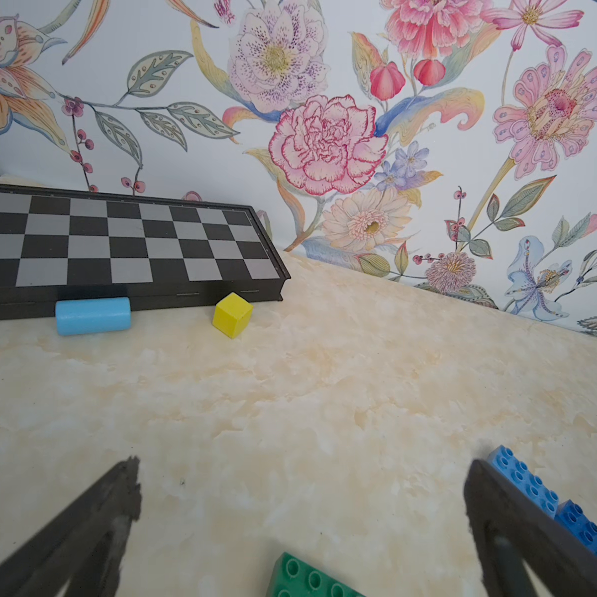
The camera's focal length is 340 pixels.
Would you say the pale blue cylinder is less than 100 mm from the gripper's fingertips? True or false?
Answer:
False.
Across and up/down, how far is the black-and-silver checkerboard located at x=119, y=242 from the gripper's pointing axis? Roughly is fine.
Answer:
Left by 196 mm / down by 29 mm.
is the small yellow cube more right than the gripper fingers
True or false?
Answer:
False.
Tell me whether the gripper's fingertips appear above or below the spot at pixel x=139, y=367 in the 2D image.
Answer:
Below.
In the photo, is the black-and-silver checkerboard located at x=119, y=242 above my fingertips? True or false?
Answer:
True.
